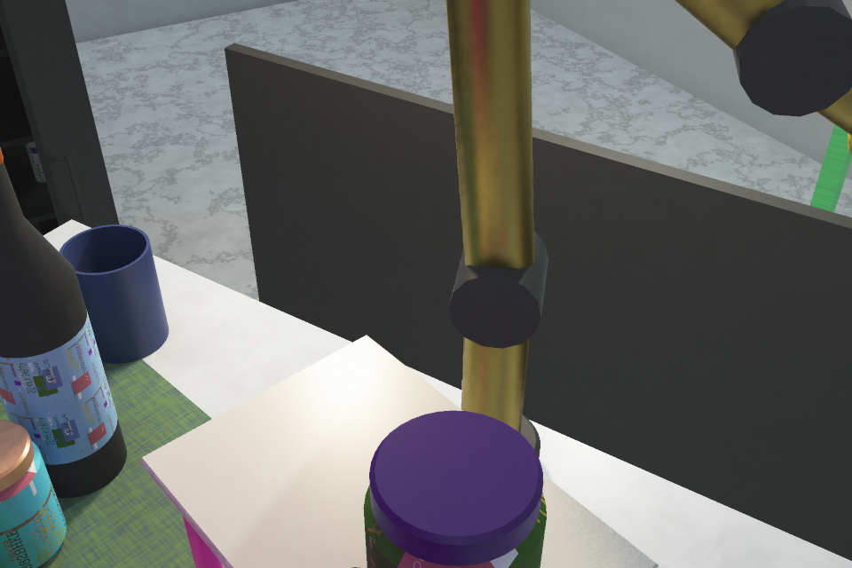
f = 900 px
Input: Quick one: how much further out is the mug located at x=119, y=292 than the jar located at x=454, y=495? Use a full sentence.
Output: Relative to the jar located at x=454, y=495, the mug located at x=119, y=292 is further back by 49.8 centimetres.
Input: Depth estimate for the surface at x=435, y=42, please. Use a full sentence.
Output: From the lens, the surface at x=435, y=42 is about 348.7 centimetres away.
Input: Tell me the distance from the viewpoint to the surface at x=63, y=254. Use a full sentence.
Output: The surface at x=63, y=254 has a depth from the camera of 81.6 centimetres.
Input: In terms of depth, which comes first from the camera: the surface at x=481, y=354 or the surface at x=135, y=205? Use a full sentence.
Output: Between the surface at x=135, y=205 and the surface at x=481, y=354, the nearer to the camera turns out to be the surface at x=481, y=354.
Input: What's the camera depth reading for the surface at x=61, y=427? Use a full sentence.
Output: Measured from the camera, the surface at x=61, y=427 is 67.7 centimetres away.
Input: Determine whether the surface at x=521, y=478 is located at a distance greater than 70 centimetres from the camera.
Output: no
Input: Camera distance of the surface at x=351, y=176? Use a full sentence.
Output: The camera's distance to the surface at x=351, y=176 comes out to 117.9 centimetres.
